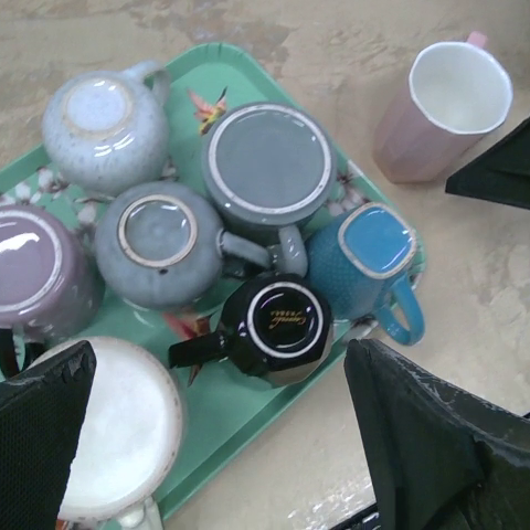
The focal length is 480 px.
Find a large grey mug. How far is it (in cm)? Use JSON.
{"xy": [269, 159], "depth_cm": 35.3}
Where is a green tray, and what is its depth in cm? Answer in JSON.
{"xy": [233, 409], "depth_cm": 38.4}
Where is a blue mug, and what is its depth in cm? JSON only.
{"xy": [363, 247], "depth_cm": 31.8}
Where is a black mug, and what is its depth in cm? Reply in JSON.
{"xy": [273, 336], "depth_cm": 29.1}
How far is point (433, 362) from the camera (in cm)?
41.4
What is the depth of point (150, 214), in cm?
32.7
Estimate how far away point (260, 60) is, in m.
0.48
